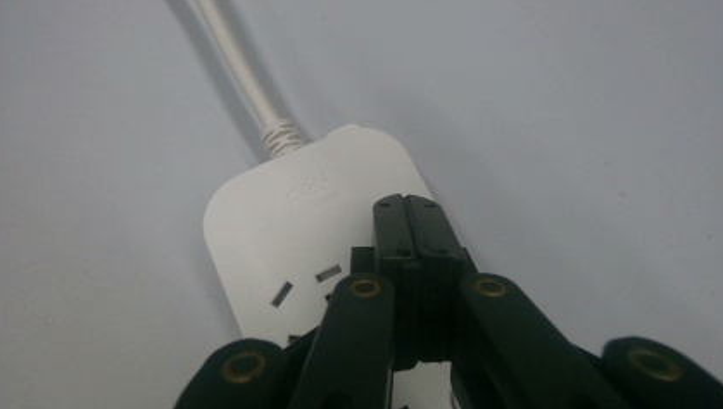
Input: what depth is the spot at [675, 23] at
(in centimetres) Answer in a sentence.
Output: The range from the camera to the spot at [675, 23] is 18.8 centimetres.
Input: Which one is farther, camera-wise: the spot at [308, 204] or the spot at [558, 116]? Answer in a sentence.
Output: Between the spot at [308, 204] and the spot at [558, 116], the more distant from the lens is the spot at [558, 116].
Input: How far does the camera sit from the spot at [542, 132], in centimetres? Answer in a sentence.
Output: From the lens, the spot at [542, 132] is about 16.5 centimetres away.
